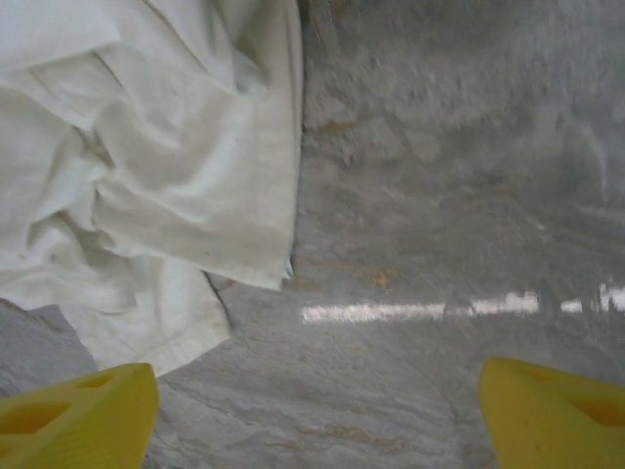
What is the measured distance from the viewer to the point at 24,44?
180mm

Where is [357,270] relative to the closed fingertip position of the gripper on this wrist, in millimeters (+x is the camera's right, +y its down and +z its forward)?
(22, -17, 107)

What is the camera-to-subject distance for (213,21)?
15.1 cm

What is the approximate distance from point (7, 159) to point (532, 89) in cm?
25.8

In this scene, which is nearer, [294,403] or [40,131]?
[40,131]

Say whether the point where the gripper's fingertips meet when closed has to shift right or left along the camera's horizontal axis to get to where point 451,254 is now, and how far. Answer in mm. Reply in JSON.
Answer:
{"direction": "right", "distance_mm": 63}

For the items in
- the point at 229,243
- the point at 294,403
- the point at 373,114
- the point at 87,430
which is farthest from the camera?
the point at 294,403

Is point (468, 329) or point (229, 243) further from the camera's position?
point (229, 243)

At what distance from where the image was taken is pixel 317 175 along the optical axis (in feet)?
0.629

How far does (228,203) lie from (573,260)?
0.172 m

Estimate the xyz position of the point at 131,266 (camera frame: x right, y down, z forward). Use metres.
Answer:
(-0.129, 0.022, 0.269)

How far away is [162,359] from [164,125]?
0.185 meters

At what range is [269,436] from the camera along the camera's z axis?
0.279m

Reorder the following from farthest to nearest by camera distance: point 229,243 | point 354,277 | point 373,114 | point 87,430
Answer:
point 229,243 → point 354,277 → point 373,114 → point 87,430

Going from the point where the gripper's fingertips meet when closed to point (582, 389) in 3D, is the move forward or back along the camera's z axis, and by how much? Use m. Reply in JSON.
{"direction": "back", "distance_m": 0.020}

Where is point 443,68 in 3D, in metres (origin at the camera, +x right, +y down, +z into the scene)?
(0.052, -0.067, 0.152)

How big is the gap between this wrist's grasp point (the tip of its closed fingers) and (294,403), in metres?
0.180

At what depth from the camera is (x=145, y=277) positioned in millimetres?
277

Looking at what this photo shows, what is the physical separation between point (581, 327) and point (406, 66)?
5.27 inches

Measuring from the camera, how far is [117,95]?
0.207 m

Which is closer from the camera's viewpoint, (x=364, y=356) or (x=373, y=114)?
(x=373, y=114)

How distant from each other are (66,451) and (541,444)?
84 millimetres

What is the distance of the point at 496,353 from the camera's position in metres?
0.183

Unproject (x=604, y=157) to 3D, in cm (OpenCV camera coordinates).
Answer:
(10.7, -2.9, 13.9)

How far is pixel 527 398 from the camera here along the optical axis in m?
0.074

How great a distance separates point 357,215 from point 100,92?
0.151 metres

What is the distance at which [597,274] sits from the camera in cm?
15.3
